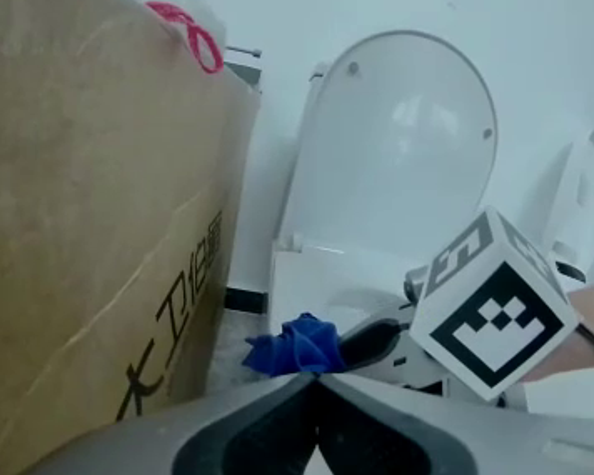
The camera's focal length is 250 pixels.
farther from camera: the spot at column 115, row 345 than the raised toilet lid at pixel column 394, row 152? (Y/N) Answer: N.
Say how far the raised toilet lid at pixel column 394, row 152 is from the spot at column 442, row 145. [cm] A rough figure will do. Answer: 9 cm.
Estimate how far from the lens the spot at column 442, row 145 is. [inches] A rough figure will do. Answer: 16 in.
